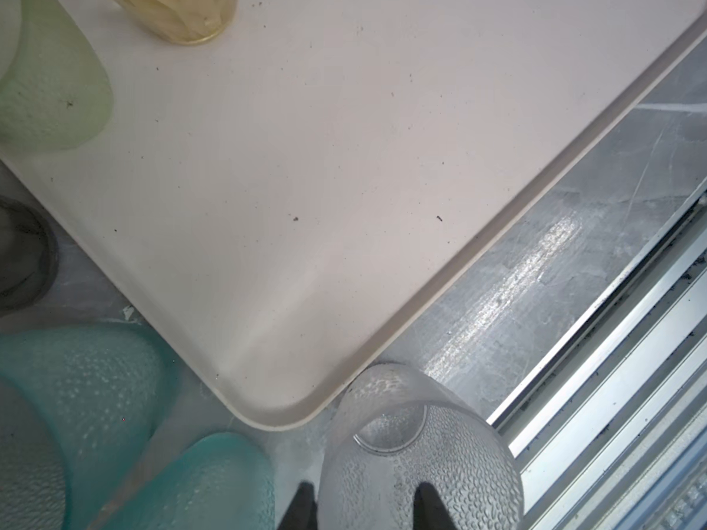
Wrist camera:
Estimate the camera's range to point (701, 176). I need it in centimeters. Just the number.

24.4

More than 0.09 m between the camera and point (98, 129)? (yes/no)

Yes.

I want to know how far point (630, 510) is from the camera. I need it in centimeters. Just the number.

24.7

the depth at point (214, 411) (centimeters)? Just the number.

23.4

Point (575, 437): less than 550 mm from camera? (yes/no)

Yes.

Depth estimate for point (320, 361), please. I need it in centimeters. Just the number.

23.3

